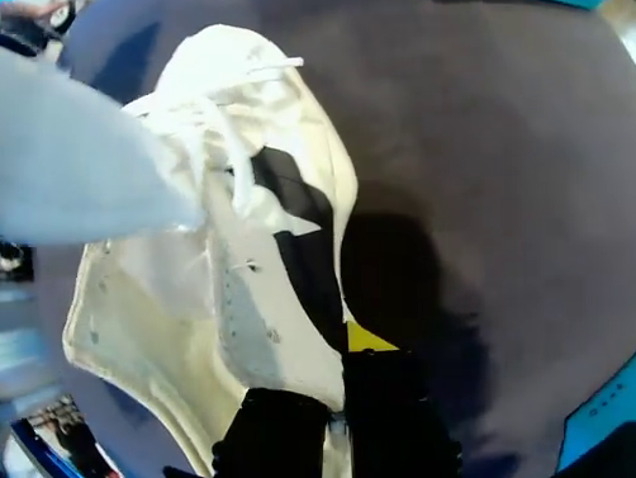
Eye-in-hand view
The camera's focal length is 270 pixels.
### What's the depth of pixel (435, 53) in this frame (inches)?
5.7 in

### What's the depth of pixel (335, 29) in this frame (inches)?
6.3 in

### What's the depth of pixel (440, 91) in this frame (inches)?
5.8 in

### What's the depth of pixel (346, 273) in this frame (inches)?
6.2 in

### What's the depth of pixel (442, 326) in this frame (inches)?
5.8 in

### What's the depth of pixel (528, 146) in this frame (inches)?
5.3 in

